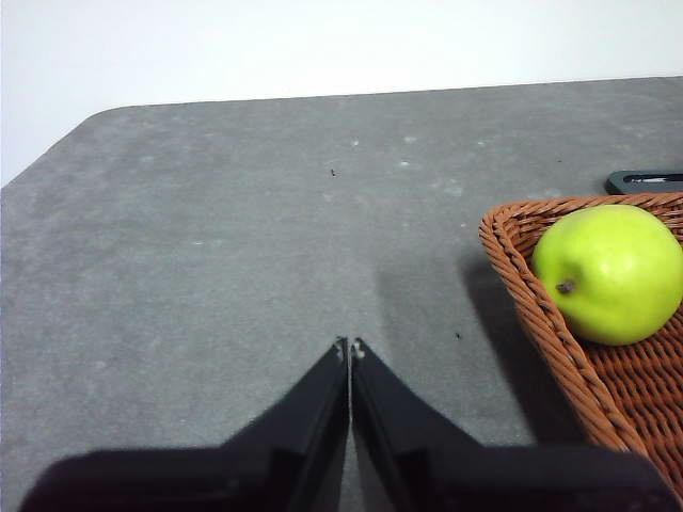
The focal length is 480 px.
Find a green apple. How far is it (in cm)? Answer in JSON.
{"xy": [608, 261], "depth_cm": 22.9}
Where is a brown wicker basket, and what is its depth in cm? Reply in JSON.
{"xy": [622, 389], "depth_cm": 24.1}
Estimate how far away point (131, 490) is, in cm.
5.2
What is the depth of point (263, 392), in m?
0.266
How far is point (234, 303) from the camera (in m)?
0.330
